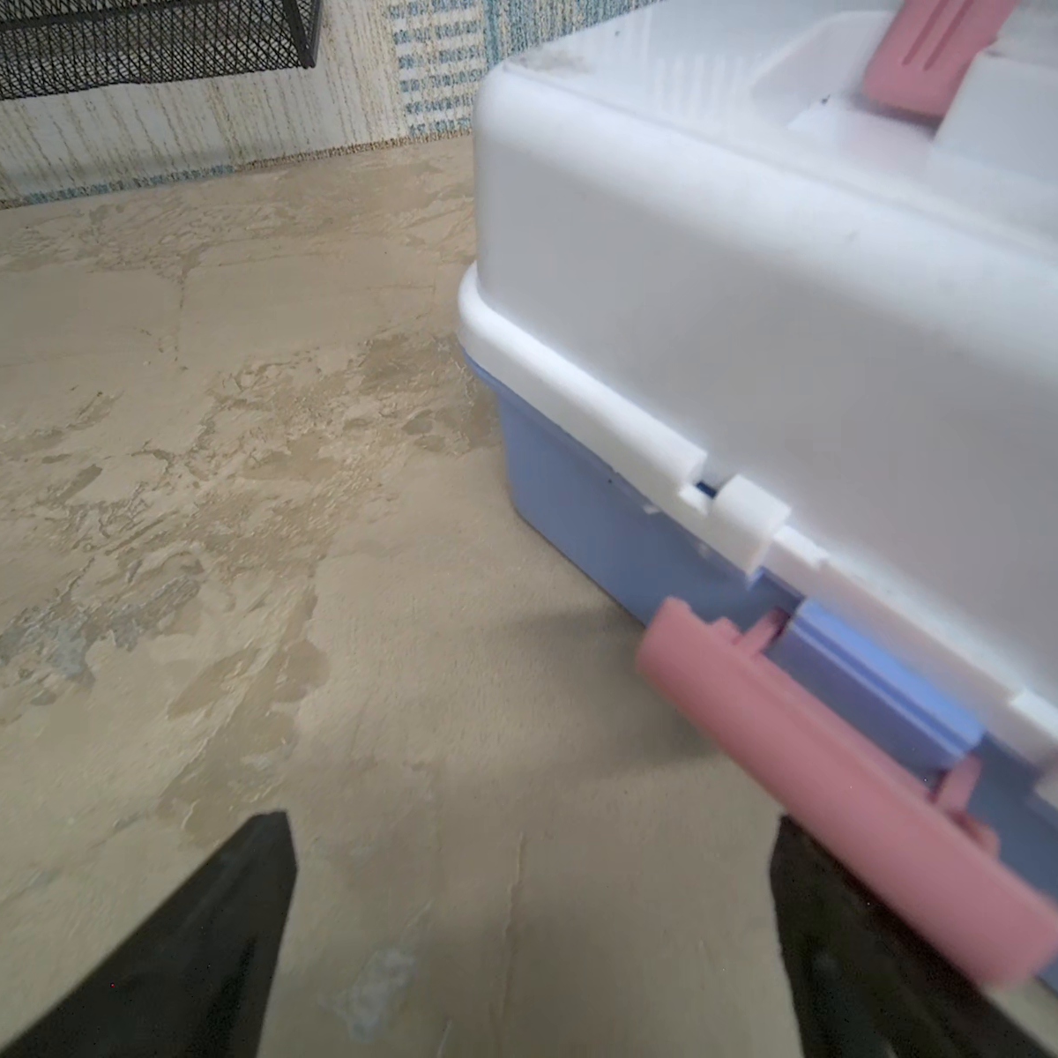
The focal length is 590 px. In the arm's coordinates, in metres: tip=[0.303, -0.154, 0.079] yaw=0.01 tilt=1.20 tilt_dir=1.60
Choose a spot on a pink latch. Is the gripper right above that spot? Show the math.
Pink latch: at (848, 805)
Going straight down, the gripper lands at: (537, 931)
Gap right in the picture ≈ 0.038 m
Gap up in the picture ≈ -0.004 m
Picture right, in the arm's axes = (cos(yaw), sin(yaw)) = (cos(0.01), sin(0.01)) = (1.000, 0.010)
Picture up, in the arm's axes = (-sin(yaw), cos(yaw)) = (-0.010, 1.000)
Move = gap right × picture right + gap up × picture up = 0.038 × (1.000, 0.010) + (-0.004) × (-0.010, 1.000) = (0.038, -0.004) m
Goal = tip + move = (0.303, -0.154) + (0.038, -0.004) = (0.341, -0.158) m
Length of the move = √(0.038² + (-0.004)²) = 0.038 m
Lined up (within 0.02 m)? 0.038 ≥ 0.02, so no
